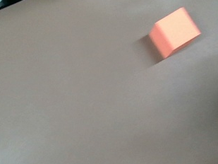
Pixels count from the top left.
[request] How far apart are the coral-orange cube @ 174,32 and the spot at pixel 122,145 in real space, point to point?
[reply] 9.2 inches.
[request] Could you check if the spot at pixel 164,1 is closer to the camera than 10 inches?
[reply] No.
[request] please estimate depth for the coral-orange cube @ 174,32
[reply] 19.7 inches.
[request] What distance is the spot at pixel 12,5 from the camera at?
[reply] 22.2 inches.
